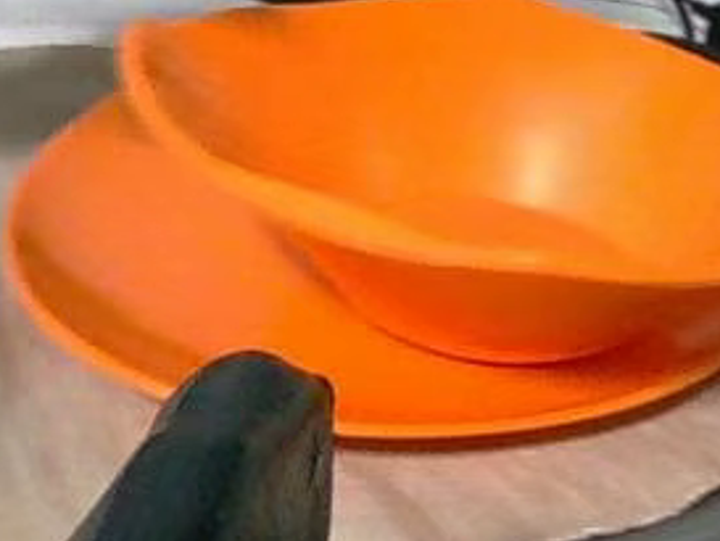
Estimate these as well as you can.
1. Distance of the spot at pixel x=639, y=394 from the lens (centimeters)?
24.4 centimetres
2. Could you tell me how far apart the spot at pixel x=420, y=204 and the spot at pixel x=83, y=333 really are (centimeters)?
12.0 centimetres
3. What's the depth of the spot at pixel x=357, y=244 in this frame (centimeters)?
21.3 centimetres
4. What is the depth value of the spot at pixel x=386, y=3 (centimeters)?
35.0 centimetres
